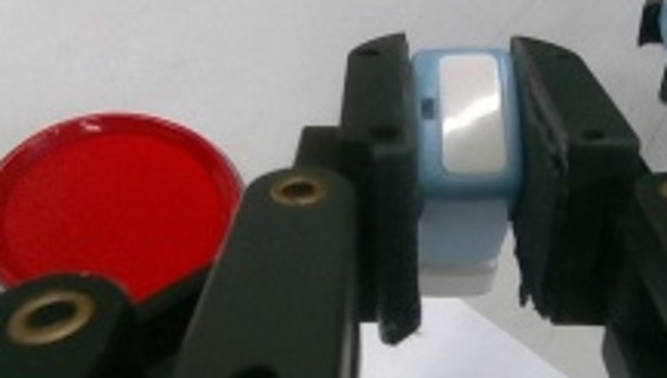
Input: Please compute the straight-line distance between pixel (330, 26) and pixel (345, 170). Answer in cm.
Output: roughly 23.1 centimeters
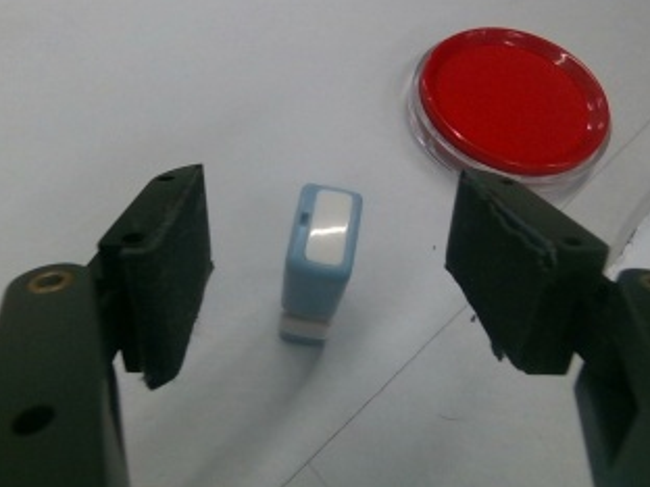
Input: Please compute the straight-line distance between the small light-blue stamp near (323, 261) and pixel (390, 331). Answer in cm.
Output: roughly 6.4 centimeters
